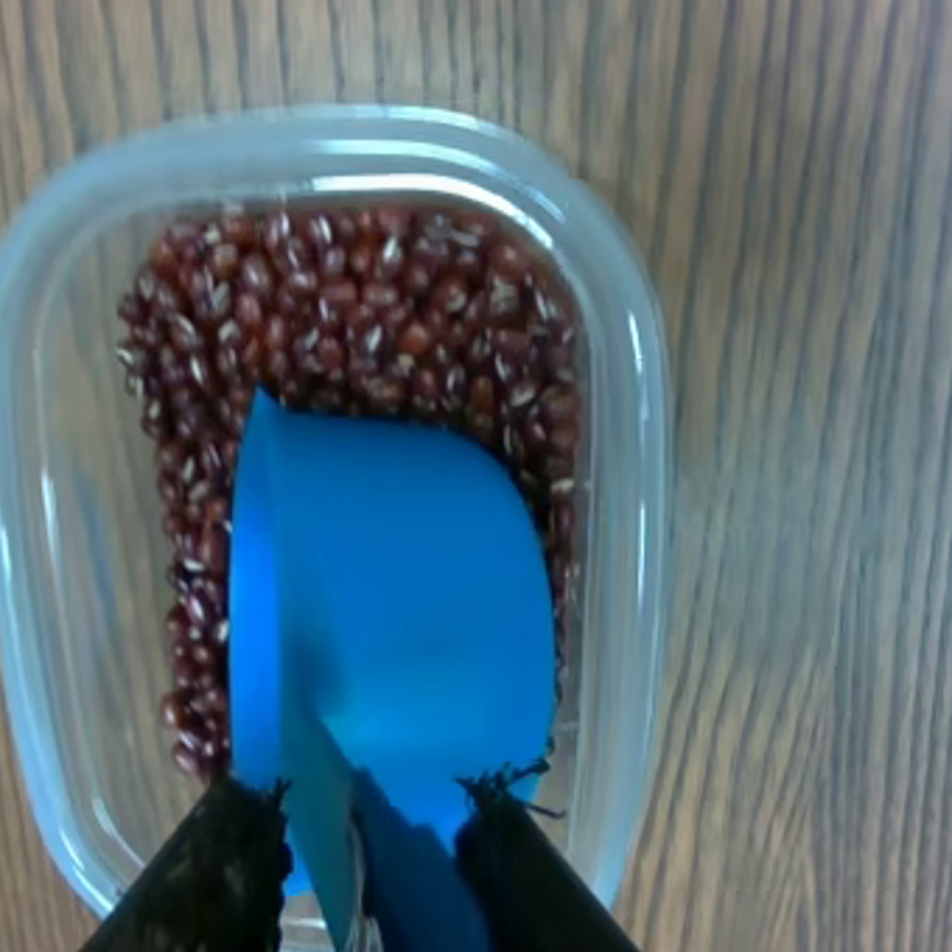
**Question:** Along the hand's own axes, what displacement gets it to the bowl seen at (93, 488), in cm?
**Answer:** left: 7.6 centimetres, down: 2.5 centimetres, forward: 14.6 centimetres

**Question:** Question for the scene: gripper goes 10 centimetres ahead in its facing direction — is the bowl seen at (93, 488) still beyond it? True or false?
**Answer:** true

